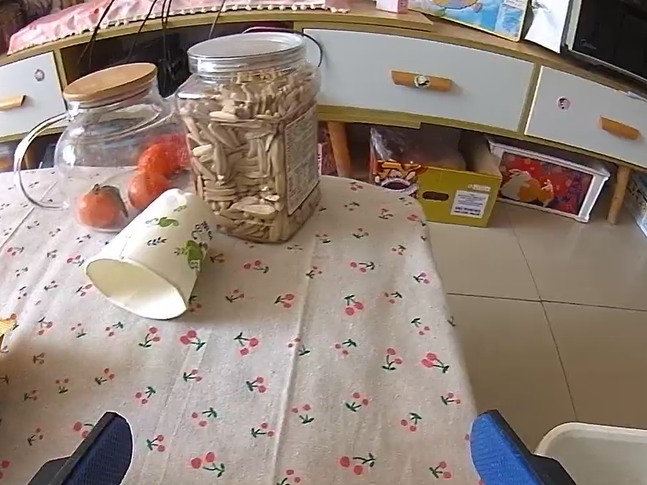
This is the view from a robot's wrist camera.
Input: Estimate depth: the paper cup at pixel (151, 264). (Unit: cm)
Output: ~24.0 cm
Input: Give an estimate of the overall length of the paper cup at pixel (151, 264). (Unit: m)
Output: ~0.094 m
